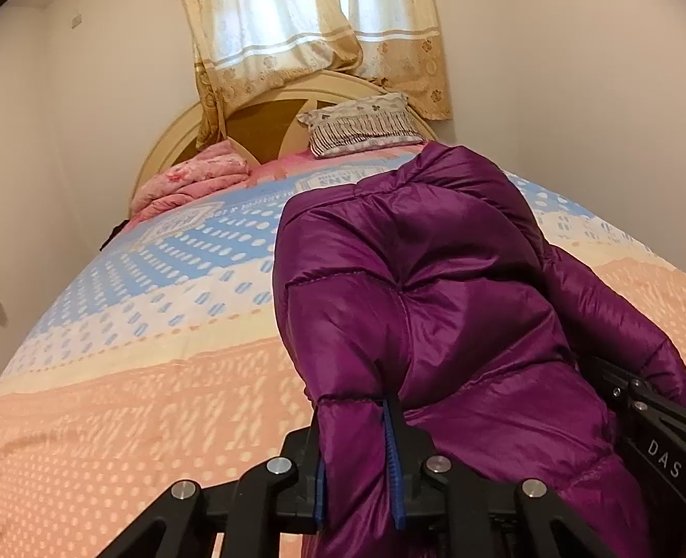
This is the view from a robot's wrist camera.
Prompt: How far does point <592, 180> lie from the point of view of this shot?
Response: 1.190 m

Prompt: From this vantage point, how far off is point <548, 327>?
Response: 0.136 m

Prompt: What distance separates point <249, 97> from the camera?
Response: 1.492 m

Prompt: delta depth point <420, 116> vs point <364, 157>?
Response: 0.365 m

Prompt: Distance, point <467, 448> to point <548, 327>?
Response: 0.079 m

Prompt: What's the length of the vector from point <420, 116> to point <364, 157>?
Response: 0.678 m

